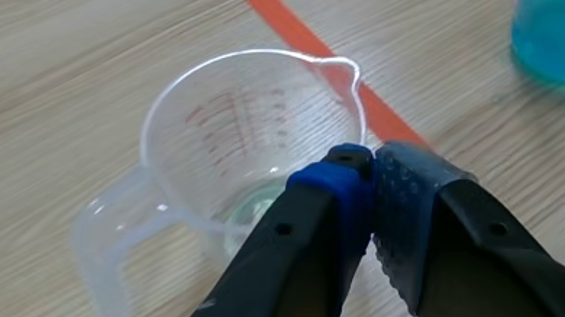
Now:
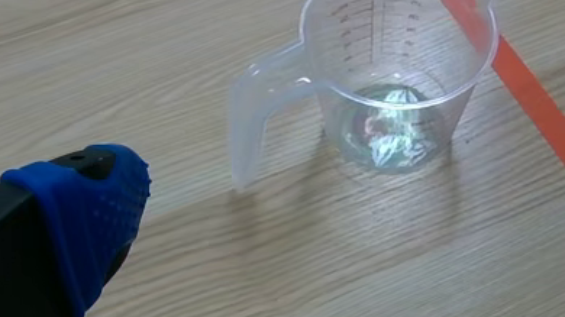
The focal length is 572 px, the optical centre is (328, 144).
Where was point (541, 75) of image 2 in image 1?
[432, 139]
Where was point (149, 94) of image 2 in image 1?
[0, 239]
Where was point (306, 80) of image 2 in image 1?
[160, 207]
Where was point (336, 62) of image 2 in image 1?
[207, 168]
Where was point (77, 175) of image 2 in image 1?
on the gripper
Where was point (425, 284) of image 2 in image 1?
out of view
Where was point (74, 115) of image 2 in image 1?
out of view
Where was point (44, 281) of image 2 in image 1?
on the gripper
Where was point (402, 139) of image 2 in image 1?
hidden
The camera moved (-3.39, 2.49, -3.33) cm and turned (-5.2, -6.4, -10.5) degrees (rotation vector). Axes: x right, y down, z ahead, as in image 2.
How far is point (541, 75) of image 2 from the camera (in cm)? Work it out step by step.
Match in image 1: (432, 139)
Lens distortion: small
With the camera's turn undone = (432, 139) rotated by (5.2, 6.4, 10.5) degrees = (504, 112)
Parallax in x = 504 − 541 = -37 px
Pixels from centre = 504 − 328 = 176 px
Depth = (focal length × move right − pixels from centre × move ahead) ÷ parallax = (572 × (-3.39) − 176 × (-3.33)) ÷ (-37) = (-1939.08 − (-586.08)) ÷ (-37) = -1353 ÷ (-37) = 36.6 cm
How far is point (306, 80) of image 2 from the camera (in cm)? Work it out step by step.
Match in image 1: (160, 207)
Lens distortion: small
With the camera's turn undone = (160, 207) rotated by (5.2, 6.4, 10.5) degrees = (224, 129)
Parallax in x = 224 − 306 = -82 px
Pixels from centre = 224 − 328 = -104 px
Depth = (focal length × move right − pixels from centre × move ahead) ÷ parallax = (572 × (-3.39) − (-104) × (-3.33)) ÷ (-82) = (-1939.08 − 346.32) ÷ (-82) = -2285.4 ÷ (-82) = 27.9 cm
